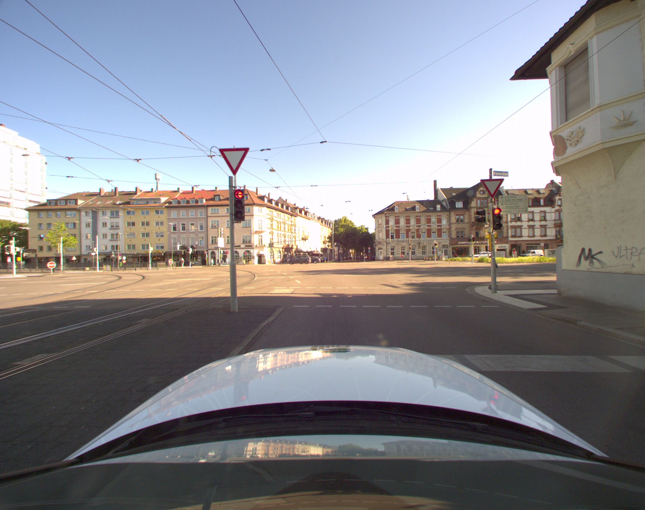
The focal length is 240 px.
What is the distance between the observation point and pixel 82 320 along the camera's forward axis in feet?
18.6

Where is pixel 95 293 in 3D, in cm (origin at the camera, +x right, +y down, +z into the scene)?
(-977, 168, 1019)

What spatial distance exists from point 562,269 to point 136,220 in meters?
74.4

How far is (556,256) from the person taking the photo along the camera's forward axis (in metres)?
7.71

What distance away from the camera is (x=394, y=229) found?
57508 millimetres

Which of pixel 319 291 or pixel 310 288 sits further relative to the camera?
pixel 310 288

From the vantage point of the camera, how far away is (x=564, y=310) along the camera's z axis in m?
5.96

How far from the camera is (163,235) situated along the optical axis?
2299 inches

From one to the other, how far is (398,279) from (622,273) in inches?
351

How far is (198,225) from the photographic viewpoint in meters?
58.3

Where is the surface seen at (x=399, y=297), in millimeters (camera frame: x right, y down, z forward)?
(2510, 1489, 8372)

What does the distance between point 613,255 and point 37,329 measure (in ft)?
44.3

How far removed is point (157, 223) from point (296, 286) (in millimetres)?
62497

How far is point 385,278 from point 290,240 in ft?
198

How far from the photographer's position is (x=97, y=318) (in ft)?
19.3

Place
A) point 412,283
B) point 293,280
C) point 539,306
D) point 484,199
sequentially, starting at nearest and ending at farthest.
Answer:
1. point 539,306
2. point 412,283
3. point 293,280
4. point 484,199

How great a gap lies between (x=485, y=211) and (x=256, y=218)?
2157 inches

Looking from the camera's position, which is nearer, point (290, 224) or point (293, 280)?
point (293, 280)

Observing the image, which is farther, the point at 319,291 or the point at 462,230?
the point at 462,230

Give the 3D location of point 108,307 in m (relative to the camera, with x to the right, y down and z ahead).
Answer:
(-6.53, 1.58, 7.21)

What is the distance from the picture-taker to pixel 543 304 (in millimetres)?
6818

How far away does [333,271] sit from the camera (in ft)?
66.6

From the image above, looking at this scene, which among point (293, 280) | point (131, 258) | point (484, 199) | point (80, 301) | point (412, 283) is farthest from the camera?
point (131, 258)
